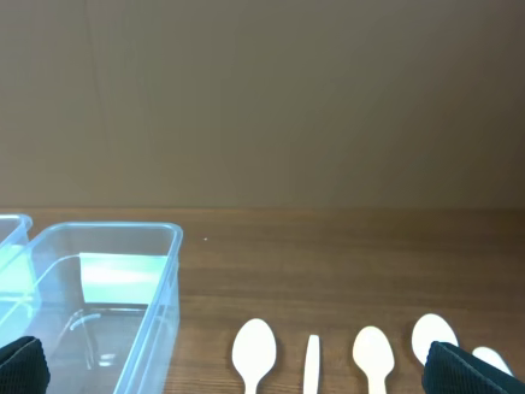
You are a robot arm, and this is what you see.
To grab the spoons at (254, 351), do I steer left or right?
Right
